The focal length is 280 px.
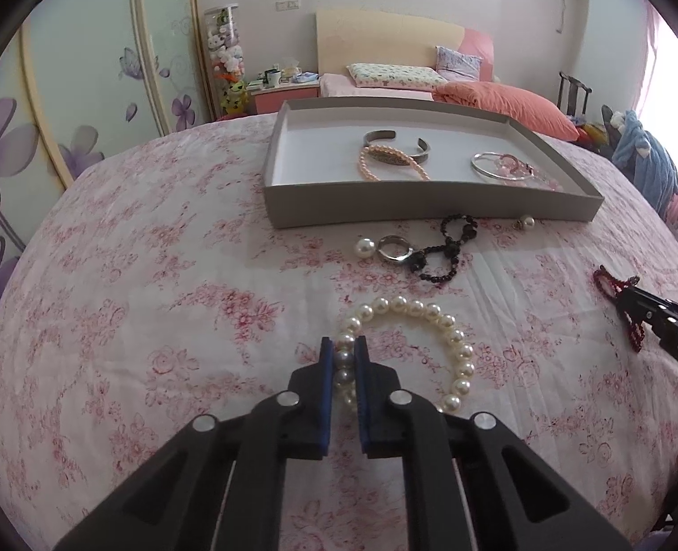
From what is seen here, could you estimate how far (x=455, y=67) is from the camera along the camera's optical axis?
1538 mm

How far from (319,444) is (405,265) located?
122 mm

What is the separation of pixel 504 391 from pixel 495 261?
9.1 cm

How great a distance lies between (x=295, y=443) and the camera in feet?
0.200

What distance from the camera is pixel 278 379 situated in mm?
120

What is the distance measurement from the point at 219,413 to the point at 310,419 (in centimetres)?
6.7

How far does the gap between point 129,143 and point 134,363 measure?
1292 mm

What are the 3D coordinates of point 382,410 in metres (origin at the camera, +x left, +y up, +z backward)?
(-0.013, -0.039, -0.072)

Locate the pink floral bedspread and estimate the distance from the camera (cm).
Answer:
[166, 322], 13.8 cm

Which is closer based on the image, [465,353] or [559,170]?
[465,353]

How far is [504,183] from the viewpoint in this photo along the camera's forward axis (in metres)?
0.220

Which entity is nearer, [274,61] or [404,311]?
[404,311]

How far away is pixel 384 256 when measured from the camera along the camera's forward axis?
0.539ft

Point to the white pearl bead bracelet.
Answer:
(456, 345)

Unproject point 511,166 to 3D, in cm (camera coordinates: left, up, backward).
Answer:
(-18.4, 11.8, -23.5)

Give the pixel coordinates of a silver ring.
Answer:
(394,250)

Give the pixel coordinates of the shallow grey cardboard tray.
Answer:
(273, 140)

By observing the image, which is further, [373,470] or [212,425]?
[373,470]

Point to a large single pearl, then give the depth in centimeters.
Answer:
(363,248), 16.3 centimeters

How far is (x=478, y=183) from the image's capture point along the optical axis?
0.162 m

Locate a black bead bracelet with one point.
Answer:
[452,251]

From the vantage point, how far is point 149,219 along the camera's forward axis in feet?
0.655

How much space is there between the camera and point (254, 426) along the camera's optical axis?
0.197ft
